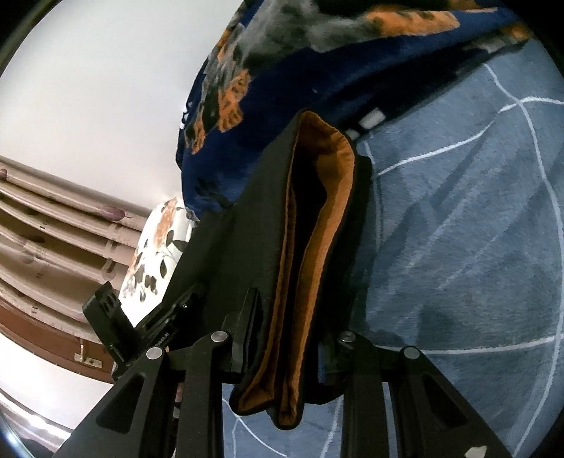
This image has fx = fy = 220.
[INFO] more distant: the spot at (369, 92) or the spot at (188, 73): spot at (188, 73)
[INFO] the spot at (192, 353)-the spot at (391, 279) closer to camera: spot at (192, 353)
[INFO] depth at the spot at (242, 57) (inches): 5.7
[INFO] depth of the spot at (124, 378) (inches): 1.9
